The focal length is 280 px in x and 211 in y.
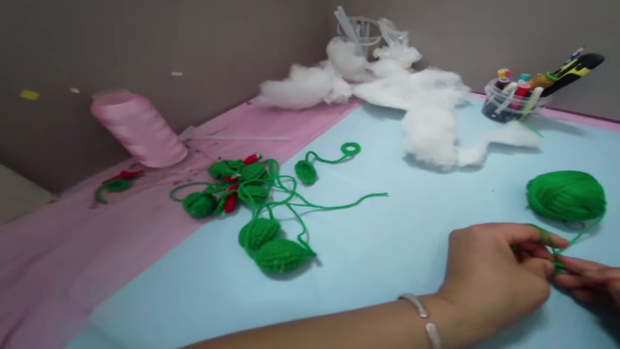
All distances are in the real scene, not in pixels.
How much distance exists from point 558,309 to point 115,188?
44.9 centimetres

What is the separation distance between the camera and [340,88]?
42.6 centimetres

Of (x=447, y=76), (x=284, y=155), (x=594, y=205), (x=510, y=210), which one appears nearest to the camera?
(x=594, y=205)

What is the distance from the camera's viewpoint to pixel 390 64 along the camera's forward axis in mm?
423

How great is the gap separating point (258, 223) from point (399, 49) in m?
0.420

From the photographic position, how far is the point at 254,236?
0.872 feet

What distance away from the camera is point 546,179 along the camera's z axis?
245 mm

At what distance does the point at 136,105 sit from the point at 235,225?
0.605 ft

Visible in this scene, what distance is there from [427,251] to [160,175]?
316 millimetres

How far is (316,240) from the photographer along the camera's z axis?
0.282 metres

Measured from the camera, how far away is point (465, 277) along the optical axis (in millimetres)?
191

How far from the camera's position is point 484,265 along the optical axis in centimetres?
18.8

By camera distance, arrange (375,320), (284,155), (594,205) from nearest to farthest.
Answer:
(375,320) < (594,205) < (284,155)

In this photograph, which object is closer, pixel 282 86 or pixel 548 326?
pixel 548 326

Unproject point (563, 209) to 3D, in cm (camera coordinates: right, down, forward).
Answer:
(24.4, 4.7, 23.2)

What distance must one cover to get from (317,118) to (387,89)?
0.423ft

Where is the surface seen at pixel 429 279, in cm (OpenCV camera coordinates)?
(10.3, 12.0, 24.0)

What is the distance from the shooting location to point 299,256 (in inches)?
9.94

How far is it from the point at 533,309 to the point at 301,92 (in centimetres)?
40.1

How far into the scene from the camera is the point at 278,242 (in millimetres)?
261

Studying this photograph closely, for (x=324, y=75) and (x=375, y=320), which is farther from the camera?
(x=324, y=75)

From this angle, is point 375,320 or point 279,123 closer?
point 375,320

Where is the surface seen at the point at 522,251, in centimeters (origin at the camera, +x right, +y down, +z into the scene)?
(18.7, 9.2, 22.6)
